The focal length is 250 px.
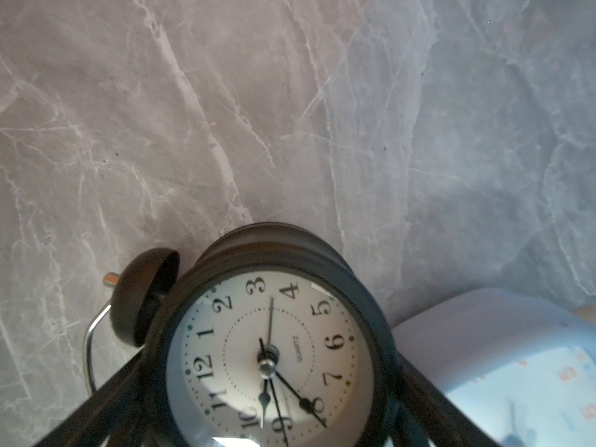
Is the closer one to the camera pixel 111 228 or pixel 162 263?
pixel 162 263

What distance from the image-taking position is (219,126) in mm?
118

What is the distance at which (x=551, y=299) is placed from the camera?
0.147m

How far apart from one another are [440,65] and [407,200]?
64mm

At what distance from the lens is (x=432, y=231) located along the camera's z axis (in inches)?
5.35

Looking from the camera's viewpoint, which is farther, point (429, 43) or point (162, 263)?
point (429, 43)

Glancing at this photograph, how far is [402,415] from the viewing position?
87 mm

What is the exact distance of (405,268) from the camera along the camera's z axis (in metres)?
0.135

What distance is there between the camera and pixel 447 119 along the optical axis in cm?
13.4

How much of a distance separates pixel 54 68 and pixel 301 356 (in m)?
0.164

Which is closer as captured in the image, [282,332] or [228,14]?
[282,332]

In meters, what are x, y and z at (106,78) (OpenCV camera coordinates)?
(-0.092, -0.065, 0.109)

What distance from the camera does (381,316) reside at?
0.083 metres

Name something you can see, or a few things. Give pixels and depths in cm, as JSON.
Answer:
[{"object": "alarm clock", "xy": [266, 309], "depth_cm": 8.8}]

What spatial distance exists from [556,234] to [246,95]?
17.0 cm

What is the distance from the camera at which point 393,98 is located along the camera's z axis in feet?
0.424

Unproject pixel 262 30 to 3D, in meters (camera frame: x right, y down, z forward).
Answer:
(-0.018, -0.087, 0.118)

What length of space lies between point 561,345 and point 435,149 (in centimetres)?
8.4
